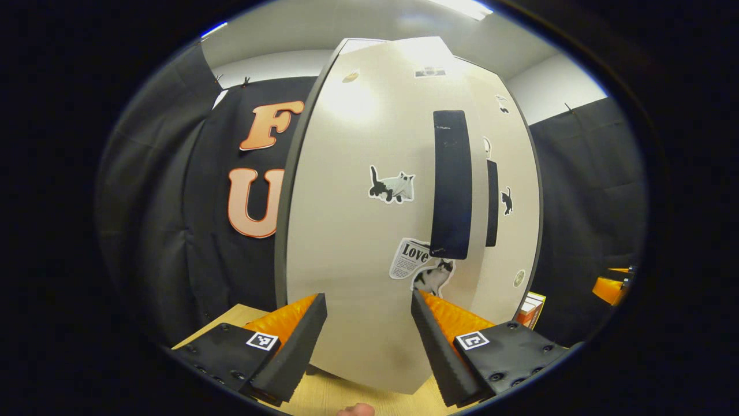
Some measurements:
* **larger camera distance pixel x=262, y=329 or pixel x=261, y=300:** Pixel x=261, y=300
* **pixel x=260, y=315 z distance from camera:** 57.1cm
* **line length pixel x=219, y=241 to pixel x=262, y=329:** 82.9cm
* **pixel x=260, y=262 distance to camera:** 65.9cm
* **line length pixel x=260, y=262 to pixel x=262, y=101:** 90.6cm
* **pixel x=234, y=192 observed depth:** 63.2cm
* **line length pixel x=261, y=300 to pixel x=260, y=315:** 9.8cm
